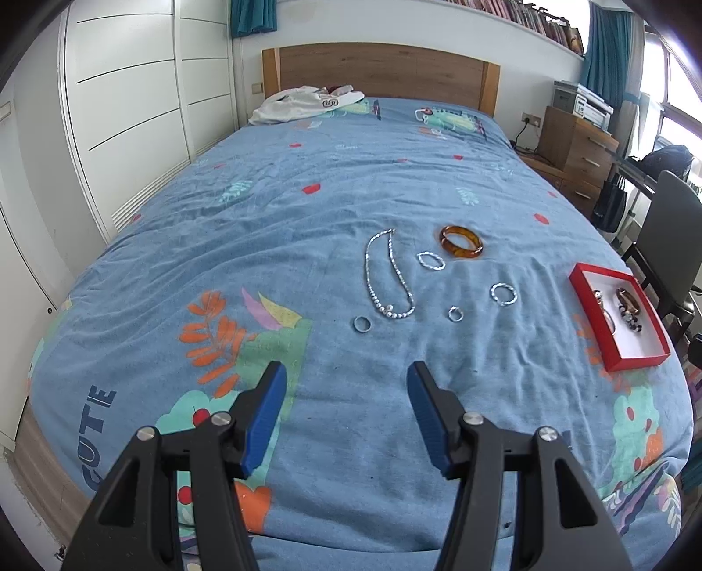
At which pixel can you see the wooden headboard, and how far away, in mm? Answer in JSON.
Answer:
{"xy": [382, 73], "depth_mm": 1272}

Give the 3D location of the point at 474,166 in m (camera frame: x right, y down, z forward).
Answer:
(0.400, -0.409, 0.718)

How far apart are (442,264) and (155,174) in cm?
130.3

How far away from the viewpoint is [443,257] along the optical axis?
0.39 m

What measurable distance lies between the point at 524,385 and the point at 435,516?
0.569 ft

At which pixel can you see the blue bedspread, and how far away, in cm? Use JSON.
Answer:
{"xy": [307, 211], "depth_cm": 45.7}

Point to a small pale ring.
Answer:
(362, 324)

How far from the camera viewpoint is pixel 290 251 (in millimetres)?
380

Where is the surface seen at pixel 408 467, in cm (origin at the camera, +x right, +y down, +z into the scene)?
(5.5, 15.5, 20.4)

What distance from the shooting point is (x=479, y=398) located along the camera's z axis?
24.3cm

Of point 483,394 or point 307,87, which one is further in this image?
point 307,87

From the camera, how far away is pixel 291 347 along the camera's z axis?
0.941ft

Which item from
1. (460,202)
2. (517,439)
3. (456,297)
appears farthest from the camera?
(460,202)

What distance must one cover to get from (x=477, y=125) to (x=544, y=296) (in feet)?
4.08

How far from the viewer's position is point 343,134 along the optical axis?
0.90 m

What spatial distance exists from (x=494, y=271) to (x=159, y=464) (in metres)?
0.42

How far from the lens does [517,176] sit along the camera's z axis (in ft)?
2.38

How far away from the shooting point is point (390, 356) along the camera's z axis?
283 millimetres

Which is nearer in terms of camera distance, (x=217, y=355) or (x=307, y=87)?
(x=217, y=355)

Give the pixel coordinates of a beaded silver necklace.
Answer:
(388,277)

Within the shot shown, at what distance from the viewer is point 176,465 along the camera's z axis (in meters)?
0.06

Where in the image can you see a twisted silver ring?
[431,260]

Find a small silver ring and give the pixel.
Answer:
[455,314]
